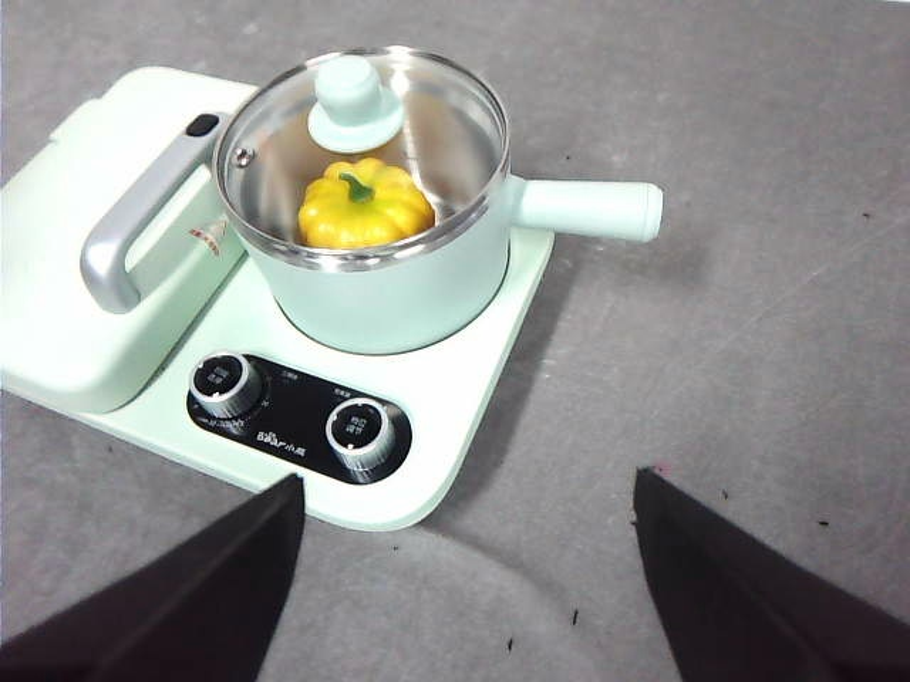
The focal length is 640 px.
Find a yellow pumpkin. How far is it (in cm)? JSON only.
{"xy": [366, 208], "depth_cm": 36.9}
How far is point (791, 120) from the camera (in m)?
0.54
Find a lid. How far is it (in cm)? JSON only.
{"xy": [368, 147], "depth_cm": 31.7}
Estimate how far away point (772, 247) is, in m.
0.47
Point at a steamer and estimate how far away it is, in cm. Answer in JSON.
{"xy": [393, 291], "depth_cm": 32.4}
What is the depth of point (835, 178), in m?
0.50
